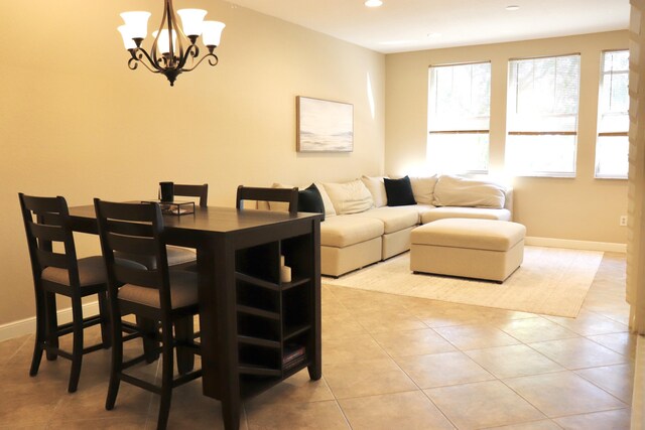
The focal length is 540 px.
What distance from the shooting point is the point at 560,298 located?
167 inches

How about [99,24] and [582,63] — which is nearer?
[99,24]

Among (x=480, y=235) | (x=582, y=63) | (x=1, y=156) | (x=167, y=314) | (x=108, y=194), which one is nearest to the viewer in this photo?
(x=167, y=314)

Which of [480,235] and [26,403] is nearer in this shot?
[26,403]

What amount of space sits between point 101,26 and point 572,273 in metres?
4.53

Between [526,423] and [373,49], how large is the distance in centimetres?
582

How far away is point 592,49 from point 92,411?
20.5 ft

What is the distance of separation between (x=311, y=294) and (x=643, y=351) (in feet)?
6.43

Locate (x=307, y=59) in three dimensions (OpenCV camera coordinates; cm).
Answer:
(-16, -169, 591)

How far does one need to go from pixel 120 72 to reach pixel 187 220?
1903 millimetres

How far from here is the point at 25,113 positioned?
3352mm

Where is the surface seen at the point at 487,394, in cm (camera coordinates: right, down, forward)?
(79, 86, 260)

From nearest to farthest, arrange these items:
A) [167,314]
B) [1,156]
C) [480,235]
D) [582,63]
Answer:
[167,314]
[1,156]
[480,235]
[582,63]

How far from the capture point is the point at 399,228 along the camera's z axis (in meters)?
5.95

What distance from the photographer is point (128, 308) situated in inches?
93.8

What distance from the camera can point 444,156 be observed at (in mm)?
7410

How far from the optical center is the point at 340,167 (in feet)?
21.8

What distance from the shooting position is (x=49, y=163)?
11.5 ft

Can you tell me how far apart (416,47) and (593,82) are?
85.8 inches

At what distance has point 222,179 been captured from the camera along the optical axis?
4.84 m

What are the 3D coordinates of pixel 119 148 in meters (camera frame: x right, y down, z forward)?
(-1.46, -0.48, 3.90)

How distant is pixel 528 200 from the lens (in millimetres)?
6785

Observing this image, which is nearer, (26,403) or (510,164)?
(26,403)
